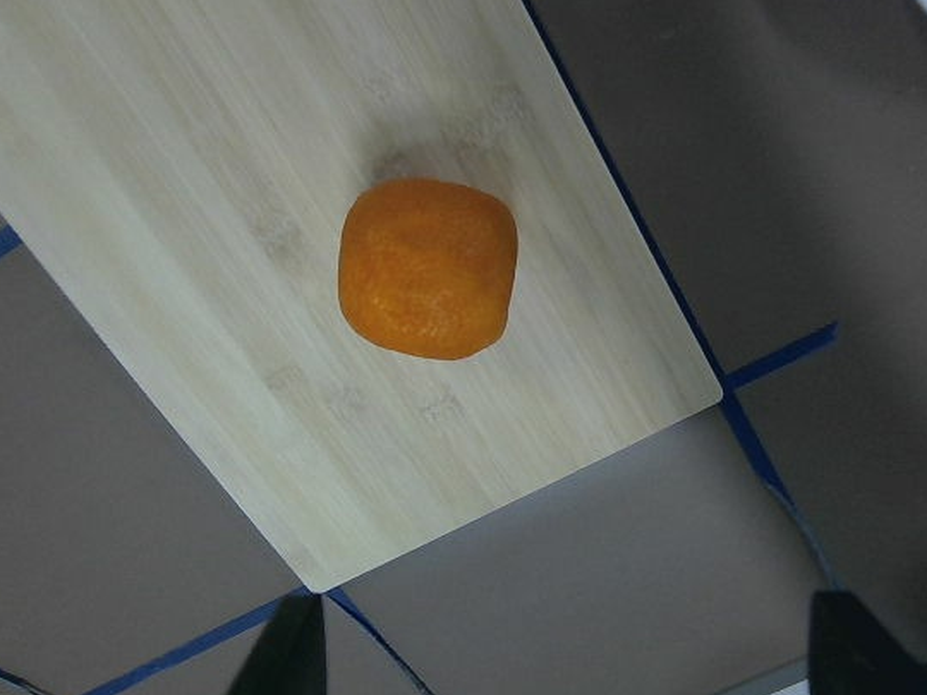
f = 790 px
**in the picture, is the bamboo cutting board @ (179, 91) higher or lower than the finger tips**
Higher

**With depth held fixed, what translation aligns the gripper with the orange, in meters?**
Left: 0.035 m, then up: 0.070 m

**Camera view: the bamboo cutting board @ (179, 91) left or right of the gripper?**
Left

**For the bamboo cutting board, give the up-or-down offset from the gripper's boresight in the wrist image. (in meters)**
Up: 0.130 m

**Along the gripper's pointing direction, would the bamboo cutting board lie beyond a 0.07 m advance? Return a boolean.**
True

